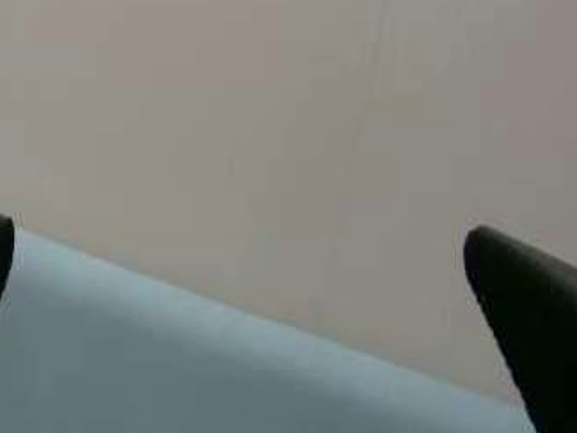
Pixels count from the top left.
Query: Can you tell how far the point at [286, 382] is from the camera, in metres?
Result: The camera is 0.774 metres from the point at [286, 382].
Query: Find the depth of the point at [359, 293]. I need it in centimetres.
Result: 83.8 centimetres, roughly.
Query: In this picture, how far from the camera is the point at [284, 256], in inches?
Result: 32.3 inches from the camera.
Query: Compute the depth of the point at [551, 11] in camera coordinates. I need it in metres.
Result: Around 0.825 metres.
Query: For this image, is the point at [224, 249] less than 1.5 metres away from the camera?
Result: Yes.
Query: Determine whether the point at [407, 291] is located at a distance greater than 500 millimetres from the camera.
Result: Yes.
